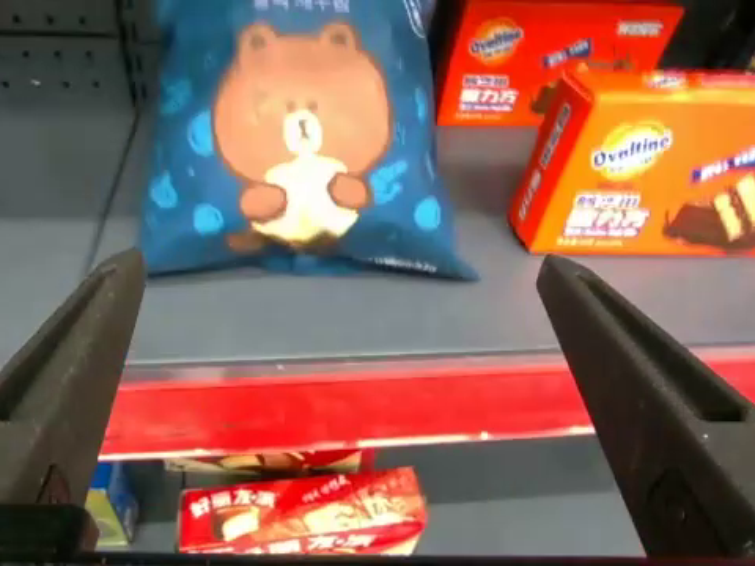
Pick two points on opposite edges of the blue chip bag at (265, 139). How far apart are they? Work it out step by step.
Real size ≈ 14.1 cm
Endpoints: (154, 139), (433, 139)
Apparent size = 433 - 154 = 279 px
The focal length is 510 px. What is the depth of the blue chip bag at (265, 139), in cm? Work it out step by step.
Distance = focal length · real size / apparent size = 510 · 14.1 / 279 = 25.8 cm
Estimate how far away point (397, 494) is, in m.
0.519
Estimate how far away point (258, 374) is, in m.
0.252
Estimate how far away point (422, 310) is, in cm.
28.1
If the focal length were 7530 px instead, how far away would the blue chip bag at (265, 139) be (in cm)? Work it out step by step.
Distance = focal length · real size / apparent size = 7530 · 14.1 / 279 = 380.5 cm
